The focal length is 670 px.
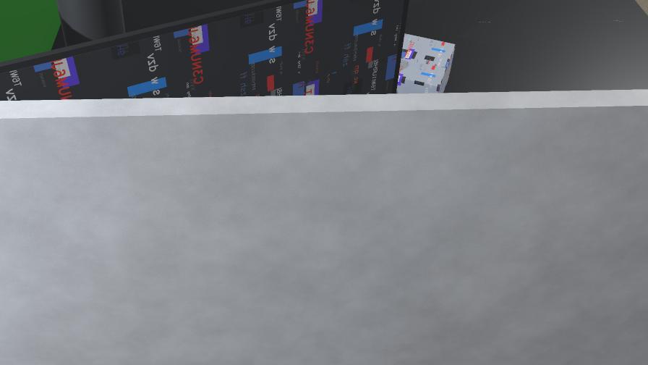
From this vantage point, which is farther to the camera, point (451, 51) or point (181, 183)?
point (451, 51)

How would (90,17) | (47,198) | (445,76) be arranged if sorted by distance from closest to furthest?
(47,198) → (90,17) → (445,76)

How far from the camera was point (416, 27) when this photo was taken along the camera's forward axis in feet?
5.57

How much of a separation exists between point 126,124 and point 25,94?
13.23 inches

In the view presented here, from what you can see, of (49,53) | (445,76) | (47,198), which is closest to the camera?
(47,198)

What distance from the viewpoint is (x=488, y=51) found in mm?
1632

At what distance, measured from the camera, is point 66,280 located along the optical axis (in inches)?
22.69

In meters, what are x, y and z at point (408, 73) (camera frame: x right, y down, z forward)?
(0.176, -0.225, 1.394)

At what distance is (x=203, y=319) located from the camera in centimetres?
63.2

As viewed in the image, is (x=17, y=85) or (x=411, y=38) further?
(x=411, y=38)

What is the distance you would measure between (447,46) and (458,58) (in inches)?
5.49

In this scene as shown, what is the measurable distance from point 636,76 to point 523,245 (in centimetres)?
117.1

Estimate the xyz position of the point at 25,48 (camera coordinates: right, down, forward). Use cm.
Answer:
(-61.6, -27.7, 139.2)

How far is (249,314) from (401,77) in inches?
33.59

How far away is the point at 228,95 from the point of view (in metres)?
0.88

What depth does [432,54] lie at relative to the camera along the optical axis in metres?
1.45

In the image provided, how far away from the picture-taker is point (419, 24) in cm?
170.9

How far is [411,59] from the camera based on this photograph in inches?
56.46

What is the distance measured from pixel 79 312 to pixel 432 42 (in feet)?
3.54

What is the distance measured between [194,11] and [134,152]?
4.298 feet

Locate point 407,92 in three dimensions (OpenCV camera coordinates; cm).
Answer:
(17.3, -18.7, 139.8)

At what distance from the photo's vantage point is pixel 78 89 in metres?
0.77
